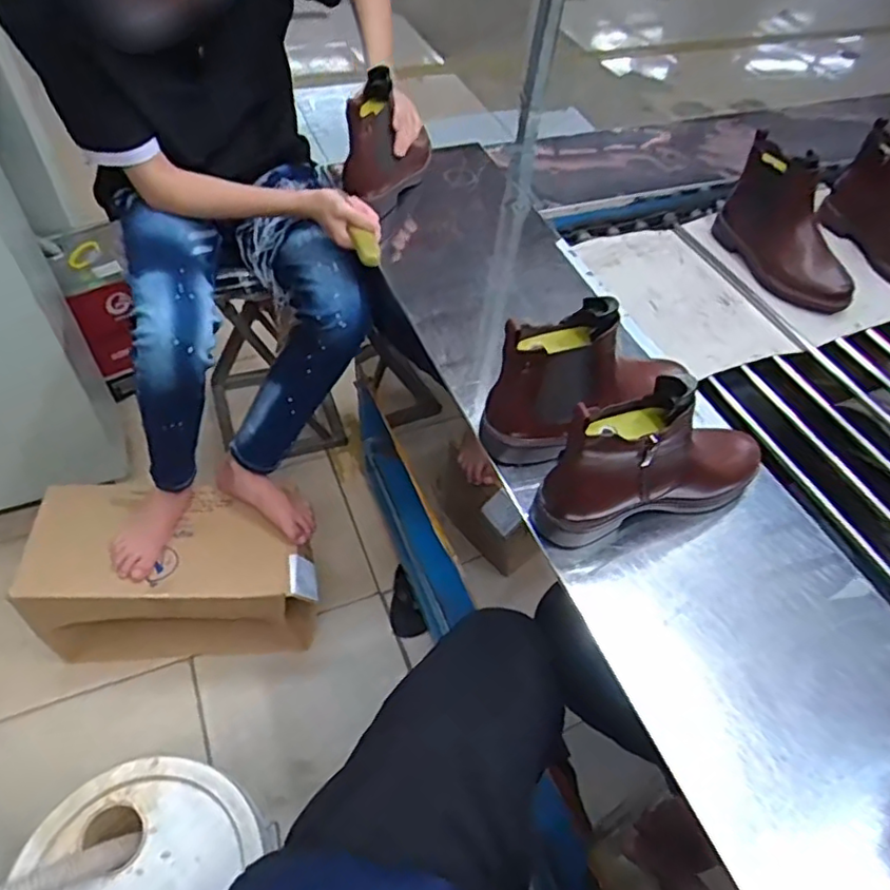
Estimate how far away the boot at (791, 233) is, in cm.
102.9
